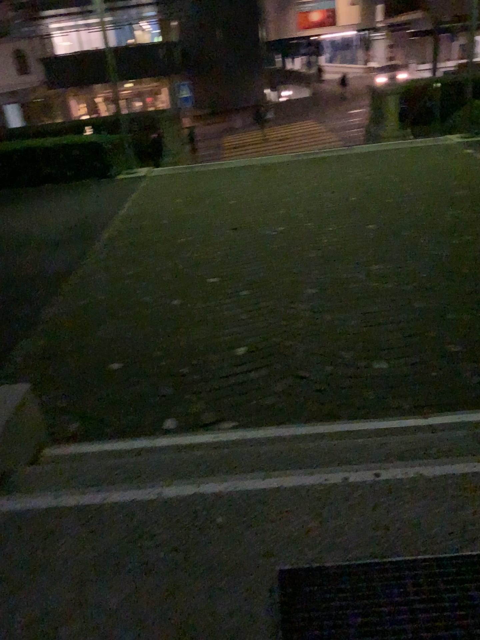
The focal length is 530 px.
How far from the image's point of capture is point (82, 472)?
2223mm

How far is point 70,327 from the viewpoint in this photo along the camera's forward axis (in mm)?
4164

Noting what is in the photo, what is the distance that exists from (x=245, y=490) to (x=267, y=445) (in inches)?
20.0

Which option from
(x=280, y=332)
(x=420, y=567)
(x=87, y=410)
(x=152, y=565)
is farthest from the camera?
(x=280, y=332)

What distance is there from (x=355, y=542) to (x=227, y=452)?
2.58 ft

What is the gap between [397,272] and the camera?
445 cm

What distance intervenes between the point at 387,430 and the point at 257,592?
1100 mm

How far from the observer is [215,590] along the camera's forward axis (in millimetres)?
1498

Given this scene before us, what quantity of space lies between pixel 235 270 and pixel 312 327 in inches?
54.1

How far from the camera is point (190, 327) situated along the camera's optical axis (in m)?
3.95

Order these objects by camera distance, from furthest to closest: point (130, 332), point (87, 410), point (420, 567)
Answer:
point (130, 332)
point (87, 410)
point (420, 567)

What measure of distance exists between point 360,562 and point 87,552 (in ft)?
2.74

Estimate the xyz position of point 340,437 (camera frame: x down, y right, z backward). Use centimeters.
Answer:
(55, 45, -237)

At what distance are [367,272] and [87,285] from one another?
254cm

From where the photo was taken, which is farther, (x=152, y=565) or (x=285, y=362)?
(x=285, y=362)

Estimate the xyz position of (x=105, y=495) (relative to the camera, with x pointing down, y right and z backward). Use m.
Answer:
(0.64, -0.47, -1.89)

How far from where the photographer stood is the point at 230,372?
10.9ft

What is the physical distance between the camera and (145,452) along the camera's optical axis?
2.39m

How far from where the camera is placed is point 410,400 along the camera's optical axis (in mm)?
2854

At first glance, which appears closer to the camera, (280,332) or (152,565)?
(152,565)

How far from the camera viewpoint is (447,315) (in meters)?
3.67

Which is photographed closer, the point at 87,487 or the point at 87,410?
the point at 87,487

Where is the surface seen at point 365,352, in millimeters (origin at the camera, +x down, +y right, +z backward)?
(250, 798, -3373)
